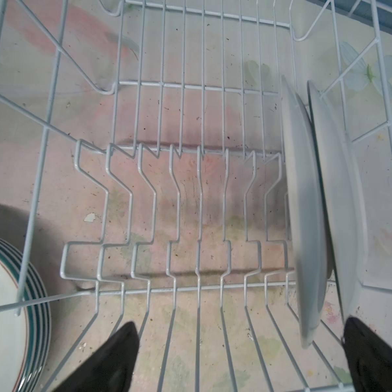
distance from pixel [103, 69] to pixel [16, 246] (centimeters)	22
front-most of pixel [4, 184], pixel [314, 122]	pixel [314, 122]
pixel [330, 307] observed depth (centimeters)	25
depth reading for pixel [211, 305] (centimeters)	26
